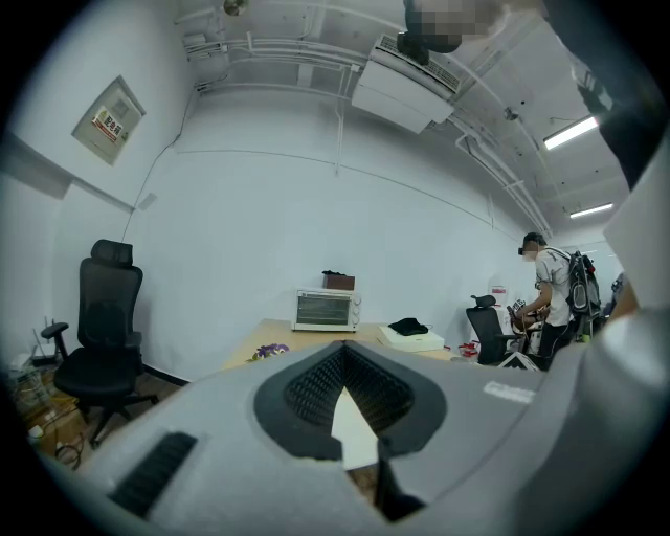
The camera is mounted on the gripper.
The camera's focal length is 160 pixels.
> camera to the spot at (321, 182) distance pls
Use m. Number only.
1.235
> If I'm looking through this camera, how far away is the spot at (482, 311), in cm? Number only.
132.6
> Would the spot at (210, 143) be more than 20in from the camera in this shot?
yes
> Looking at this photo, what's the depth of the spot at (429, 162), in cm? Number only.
158.5
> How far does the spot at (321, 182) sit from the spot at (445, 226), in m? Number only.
1.384
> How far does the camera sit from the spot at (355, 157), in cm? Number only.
133.7
